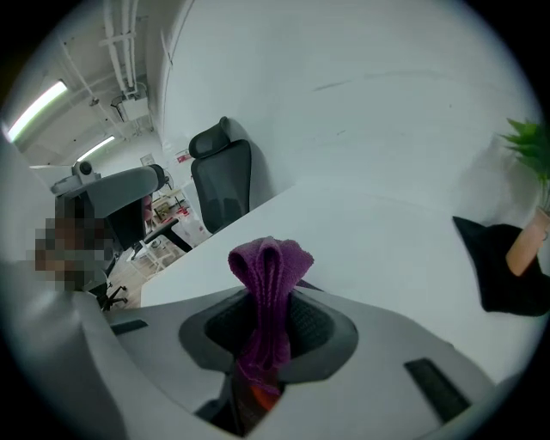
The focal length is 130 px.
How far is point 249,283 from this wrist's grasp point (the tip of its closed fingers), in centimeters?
1.9

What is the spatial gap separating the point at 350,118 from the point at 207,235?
1799mm

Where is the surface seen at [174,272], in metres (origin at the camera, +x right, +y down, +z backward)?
(-0.230, 0.120, -0.245)

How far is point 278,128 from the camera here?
408 millimetres

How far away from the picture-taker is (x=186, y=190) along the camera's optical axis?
1109mm

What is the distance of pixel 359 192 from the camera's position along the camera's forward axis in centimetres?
34.0

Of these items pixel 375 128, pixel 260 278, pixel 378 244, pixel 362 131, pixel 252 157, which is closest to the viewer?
pixel 260 278

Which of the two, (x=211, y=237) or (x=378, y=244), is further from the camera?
(x=211, y=237)

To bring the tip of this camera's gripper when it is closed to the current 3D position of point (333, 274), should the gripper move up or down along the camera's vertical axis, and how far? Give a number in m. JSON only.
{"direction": "down", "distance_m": 0.026}

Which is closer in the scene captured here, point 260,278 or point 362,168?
point 260,278

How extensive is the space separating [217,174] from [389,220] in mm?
760

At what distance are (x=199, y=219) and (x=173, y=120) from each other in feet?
4.498

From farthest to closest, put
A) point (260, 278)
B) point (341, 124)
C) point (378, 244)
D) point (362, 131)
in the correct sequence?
point (341, 124) > point (362, 131) > point (378, 244) > point (260, 278)

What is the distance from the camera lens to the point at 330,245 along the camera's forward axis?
221 millimetres

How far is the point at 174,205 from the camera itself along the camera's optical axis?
362.8 cm

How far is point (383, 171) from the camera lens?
26.0 centimetres

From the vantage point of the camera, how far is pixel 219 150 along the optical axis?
608 millimetres

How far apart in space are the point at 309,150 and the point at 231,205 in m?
0.486

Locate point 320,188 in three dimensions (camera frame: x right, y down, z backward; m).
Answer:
(0.160, -0.112, -0.426)

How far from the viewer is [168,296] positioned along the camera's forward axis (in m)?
0.193

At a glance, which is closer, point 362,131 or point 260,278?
point 260,278

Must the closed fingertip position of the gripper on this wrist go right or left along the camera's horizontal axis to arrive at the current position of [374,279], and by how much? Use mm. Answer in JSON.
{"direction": "right", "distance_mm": 146}

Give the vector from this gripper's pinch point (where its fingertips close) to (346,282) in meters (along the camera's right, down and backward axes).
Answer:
(0.107, 0.032, -0.051)

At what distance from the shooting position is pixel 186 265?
0.258 m

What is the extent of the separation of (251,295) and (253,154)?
616 mm

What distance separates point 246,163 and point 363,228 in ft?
1.726

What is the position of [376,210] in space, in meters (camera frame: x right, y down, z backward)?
(0.244, -0.026, -0.263)
